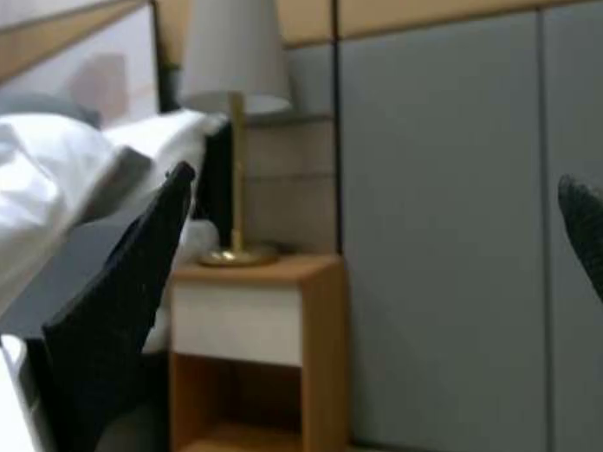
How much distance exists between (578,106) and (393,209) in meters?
0.499

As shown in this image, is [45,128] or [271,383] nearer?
[45,128]

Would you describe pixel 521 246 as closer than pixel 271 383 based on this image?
Yes

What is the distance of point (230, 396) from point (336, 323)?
40.9cm

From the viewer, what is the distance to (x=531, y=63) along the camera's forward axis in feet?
3.225

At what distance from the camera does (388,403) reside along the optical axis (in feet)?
3.951

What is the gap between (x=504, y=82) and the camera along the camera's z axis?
1014 millimetres

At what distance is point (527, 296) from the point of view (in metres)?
1.018

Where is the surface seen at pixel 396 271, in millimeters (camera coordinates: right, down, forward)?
(266, 96, 1173)

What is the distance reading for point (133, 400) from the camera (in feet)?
3.633

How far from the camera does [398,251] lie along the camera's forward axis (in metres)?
1.168

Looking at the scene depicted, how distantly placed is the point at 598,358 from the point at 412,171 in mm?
564

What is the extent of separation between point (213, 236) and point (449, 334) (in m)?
0.718

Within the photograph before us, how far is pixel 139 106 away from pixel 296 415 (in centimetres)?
90.5

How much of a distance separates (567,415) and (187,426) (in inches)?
38.37

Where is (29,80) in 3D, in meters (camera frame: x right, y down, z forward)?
(-1.030, -0.418, 1.690)

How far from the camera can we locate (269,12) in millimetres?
1127

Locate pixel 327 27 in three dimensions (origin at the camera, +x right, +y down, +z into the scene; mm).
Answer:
(77, -437, 1217)

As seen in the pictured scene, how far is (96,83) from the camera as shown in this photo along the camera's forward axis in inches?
60.28

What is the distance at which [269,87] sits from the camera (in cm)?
109.6

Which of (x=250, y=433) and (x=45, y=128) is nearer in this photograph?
(x=45, y=128)
